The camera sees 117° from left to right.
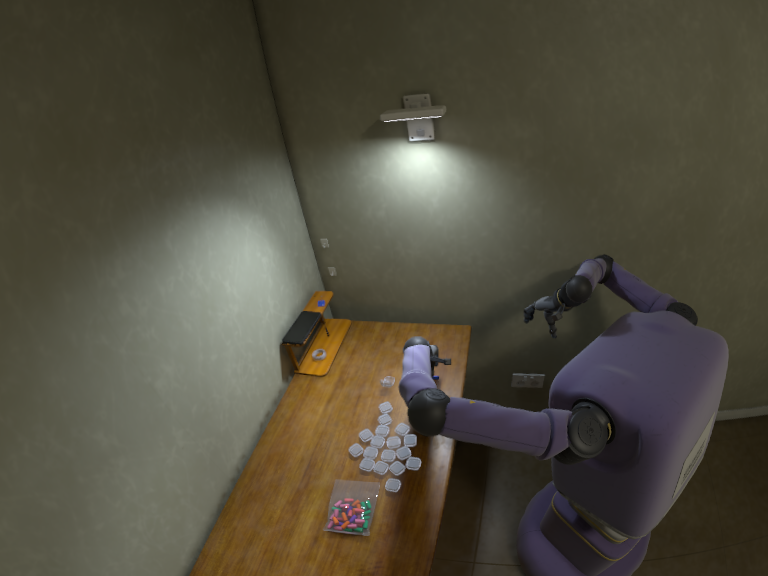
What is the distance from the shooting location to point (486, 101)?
975mm

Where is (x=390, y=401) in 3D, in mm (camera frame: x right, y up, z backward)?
(20, -356, -1139)

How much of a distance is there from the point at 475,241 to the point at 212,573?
130.0cm

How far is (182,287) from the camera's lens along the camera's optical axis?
2.643 ft

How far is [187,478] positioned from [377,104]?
1.187 metres

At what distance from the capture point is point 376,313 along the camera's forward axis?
156.2 cm

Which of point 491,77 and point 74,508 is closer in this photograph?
point 74,508

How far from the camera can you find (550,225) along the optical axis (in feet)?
3.754

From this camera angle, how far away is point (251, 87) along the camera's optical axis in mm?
997

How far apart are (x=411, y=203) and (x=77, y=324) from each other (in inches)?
40.42

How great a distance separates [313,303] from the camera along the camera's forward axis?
1.391 m

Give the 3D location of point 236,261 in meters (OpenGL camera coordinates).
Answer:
(-0.417, 0.075, -1.004)

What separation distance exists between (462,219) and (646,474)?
0.934 metres

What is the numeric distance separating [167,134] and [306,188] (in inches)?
24.48

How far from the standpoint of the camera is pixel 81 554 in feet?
1.428

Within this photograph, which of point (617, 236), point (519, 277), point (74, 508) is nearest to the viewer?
point (74, 508)

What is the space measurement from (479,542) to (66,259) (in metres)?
1.701

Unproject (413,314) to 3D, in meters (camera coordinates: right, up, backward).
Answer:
(0.120, -0.107, -1.515)

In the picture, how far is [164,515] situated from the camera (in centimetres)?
67.9

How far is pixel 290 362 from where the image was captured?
129.4 centimetres

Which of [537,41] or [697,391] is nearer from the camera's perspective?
[697,391]

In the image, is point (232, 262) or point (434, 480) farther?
point (232, 262)

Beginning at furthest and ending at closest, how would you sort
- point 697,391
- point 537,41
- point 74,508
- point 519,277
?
point 519,277 → point 537,41 → point 697,391 → point 74,508
